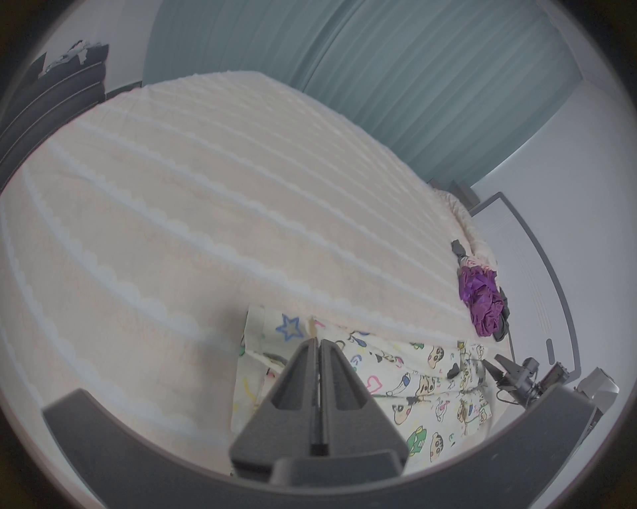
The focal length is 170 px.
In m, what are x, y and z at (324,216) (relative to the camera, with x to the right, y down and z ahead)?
(0.011, -0.058, 0.263)

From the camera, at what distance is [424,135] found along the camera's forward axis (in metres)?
1.030

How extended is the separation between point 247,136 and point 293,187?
15.1cm

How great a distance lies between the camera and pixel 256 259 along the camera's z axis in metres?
0.173

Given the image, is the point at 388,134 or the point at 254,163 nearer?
the point at 254,163

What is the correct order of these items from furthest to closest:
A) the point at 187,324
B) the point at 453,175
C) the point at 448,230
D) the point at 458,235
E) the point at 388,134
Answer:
the point at 453,175
the point at 388,134
the point at 458,235
the point at 448,230
the point at 187,324

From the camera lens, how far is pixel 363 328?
19.5 cm

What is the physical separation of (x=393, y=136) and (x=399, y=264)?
1298mm

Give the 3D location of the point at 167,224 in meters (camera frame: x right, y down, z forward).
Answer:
(-0.151, -0.030, 0.137)

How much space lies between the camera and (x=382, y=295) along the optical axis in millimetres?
242

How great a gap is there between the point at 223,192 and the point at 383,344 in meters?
0.272

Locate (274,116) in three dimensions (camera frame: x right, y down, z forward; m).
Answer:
(-0.117, -0.373, 0.378)

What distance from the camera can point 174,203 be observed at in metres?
0.150

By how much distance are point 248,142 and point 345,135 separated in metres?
0.474

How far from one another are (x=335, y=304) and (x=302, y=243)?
85 millimetres

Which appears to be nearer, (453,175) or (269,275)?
(269,275)

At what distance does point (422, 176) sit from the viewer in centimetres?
130.5

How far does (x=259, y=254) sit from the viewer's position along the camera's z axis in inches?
6.98

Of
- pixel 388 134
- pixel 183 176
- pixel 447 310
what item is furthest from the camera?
pixel 388 134

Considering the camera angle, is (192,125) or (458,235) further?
(458,235)

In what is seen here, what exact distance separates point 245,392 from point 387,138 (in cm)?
155.0

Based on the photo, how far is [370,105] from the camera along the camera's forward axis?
95.2cm

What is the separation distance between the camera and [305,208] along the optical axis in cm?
24.9
